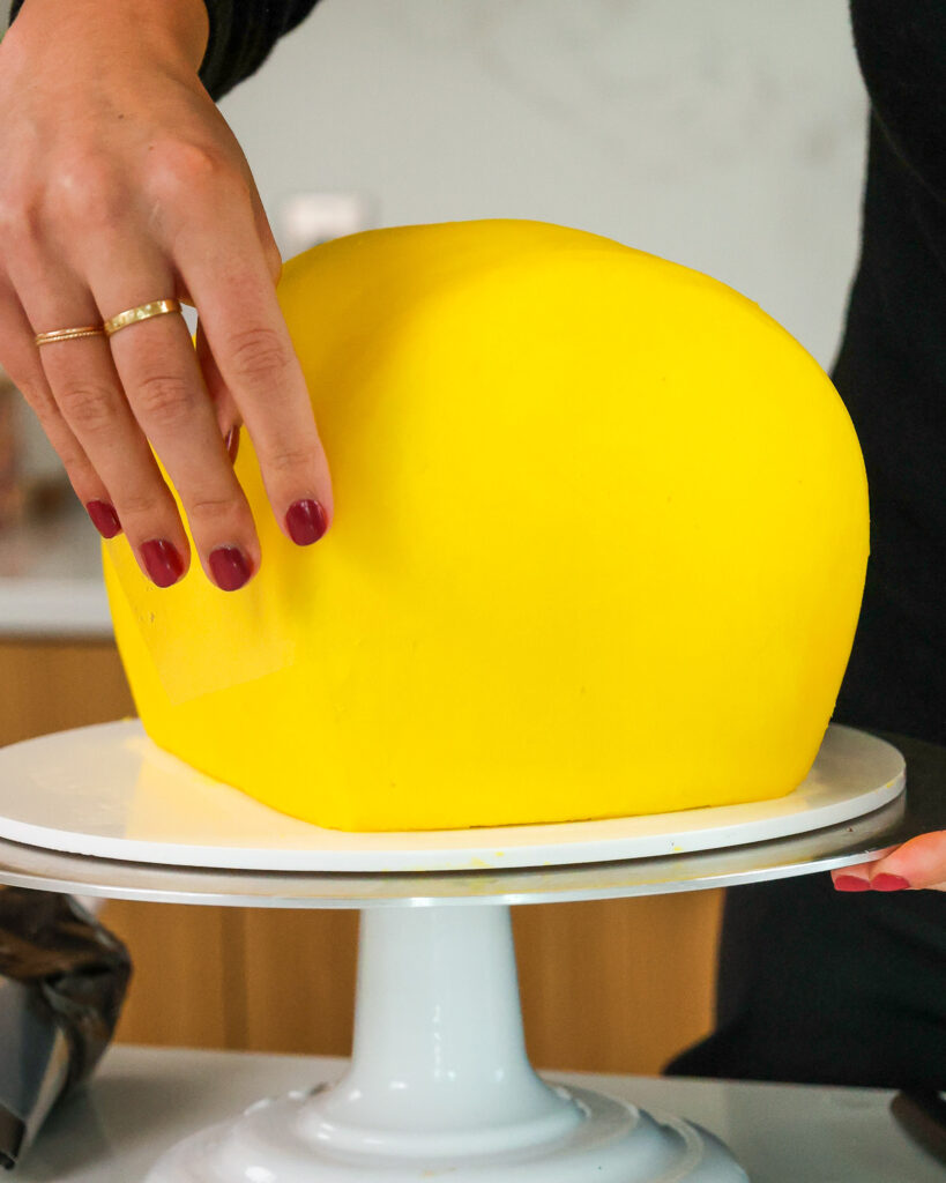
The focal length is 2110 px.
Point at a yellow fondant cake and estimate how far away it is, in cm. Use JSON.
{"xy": [526, 547], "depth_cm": 53.5}
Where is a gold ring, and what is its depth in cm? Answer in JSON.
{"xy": [141, 313], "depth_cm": 49.3}
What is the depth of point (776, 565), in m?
0.56
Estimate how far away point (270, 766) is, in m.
0.57
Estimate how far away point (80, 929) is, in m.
0.71
